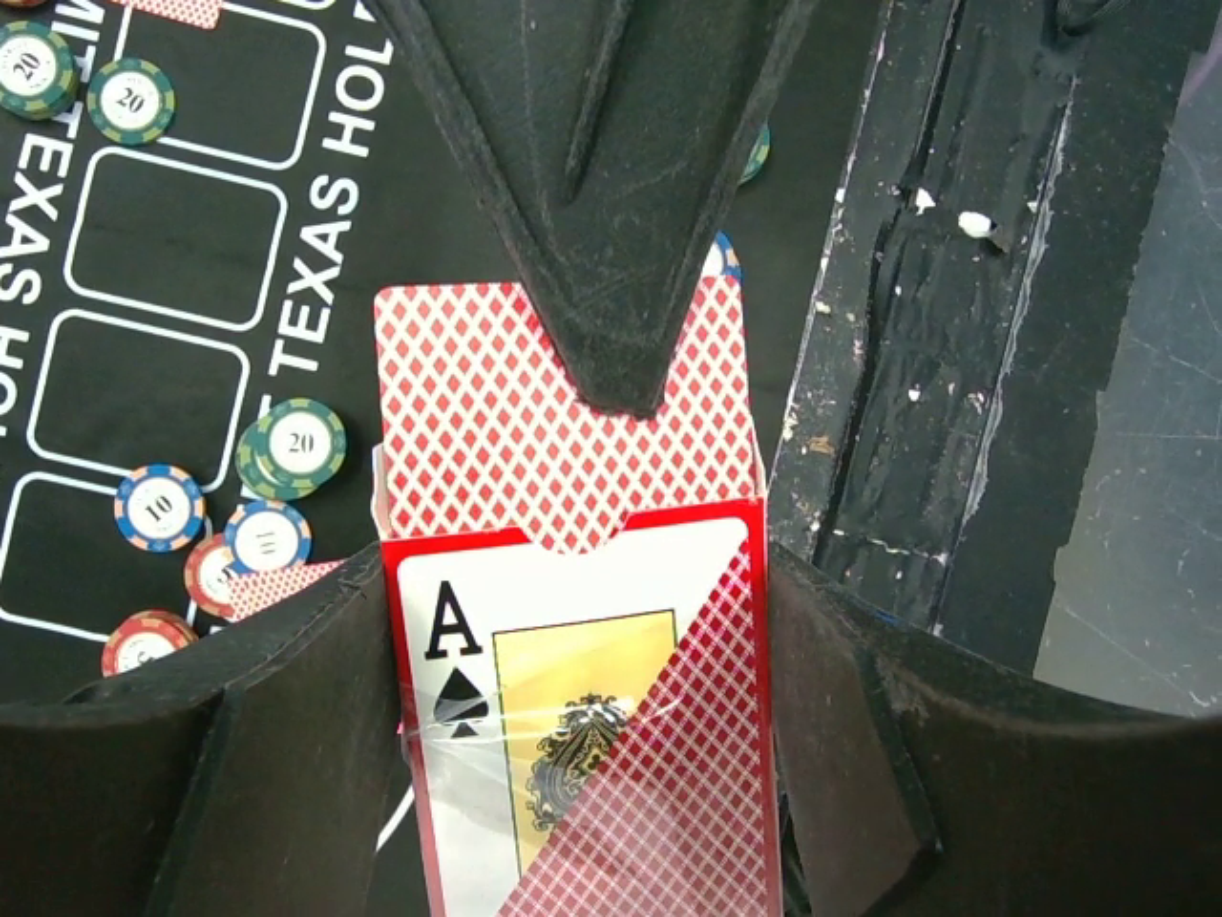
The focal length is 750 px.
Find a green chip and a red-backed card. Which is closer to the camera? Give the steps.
Green chip: at (128, 100), depth ≈ 34.5 cm
Red-backed card: at (575, 549), depth ≈ 12.6 cm
Depths: 12.6 < 34.5
Closer: red-backed card
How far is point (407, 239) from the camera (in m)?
0.356
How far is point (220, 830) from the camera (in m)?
0.069
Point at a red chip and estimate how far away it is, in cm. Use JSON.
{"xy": [149, 635], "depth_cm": 33.3}
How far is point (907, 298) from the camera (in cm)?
37.3
